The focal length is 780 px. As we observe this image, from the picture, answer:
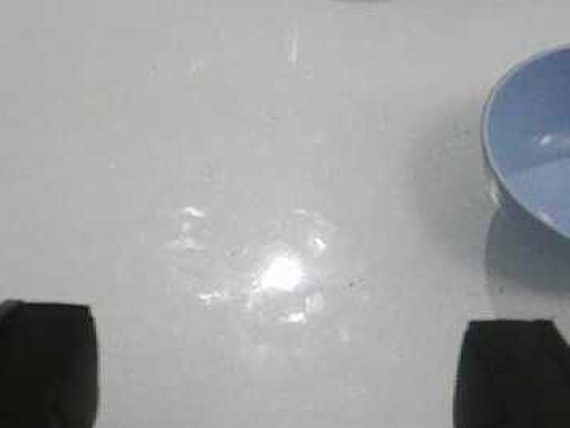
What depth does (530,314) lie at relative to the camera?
373 mm

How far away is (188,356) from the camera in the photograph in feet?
1.203

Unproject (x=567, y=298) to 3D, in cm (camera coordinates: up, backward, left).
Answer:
(-4.0, -37.8, -13.5)

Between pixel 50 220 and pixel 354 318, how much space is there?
16.9 cm

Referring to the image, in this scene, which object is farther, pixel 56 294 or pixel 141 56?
pixel 141 56

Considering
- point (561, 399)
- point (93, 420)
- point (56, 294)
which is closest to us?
point (561, 399)

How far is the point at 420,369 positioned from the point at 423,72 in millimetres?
193

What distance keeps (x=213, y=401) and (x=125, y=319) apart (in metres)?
0.061

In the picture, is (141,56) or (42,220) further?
(141,56)

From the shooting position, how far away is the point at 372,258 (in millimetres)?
394

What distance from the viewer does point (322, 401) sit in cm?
35.1

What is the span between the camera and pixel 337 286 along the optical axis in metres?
0.385

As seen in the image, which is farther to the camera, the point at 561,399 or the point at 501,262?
the point at 501,262

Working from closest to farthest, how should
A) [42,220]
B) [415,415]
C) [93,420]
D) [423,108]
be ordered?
[93,420] < [415,415] < [42,220] < [423,108]

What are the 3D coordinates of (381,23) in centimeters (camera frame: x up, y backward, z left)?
(12.2, -49.9, -6.2)

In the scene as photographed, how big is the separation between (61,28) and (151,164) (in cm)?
13.8

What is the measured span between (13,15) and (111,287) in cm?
23.2

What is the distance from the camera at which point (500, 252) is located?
0.394 metres

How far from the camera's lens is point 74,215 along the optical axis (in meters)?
0.418

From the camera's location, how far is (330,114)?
0.454m

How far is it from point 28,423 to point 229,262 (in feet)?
1.005

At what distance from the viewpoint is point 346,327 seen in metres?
0.372

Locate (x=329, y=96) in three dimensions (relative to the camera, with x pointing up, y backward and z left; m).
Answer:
(0.069, -0.461, -0.026)
